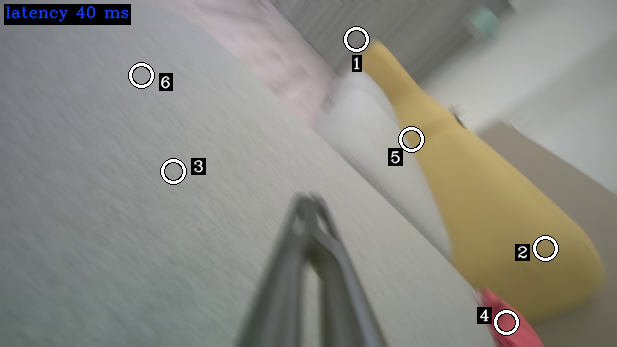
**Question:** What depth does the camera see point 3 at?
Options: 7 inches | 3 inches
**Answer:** 7 inches

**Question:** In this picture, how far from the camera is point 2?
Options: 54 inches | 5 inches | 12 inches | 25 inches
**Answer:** 25 inches

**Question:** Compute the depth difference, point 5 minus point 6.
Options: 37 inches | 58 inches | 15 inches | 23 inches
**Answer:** 58 inches

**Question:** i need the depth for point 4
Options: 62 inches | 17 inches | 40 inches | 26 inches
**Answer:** 17 inches

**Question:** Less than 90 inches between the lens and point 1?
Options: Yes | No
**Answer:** No

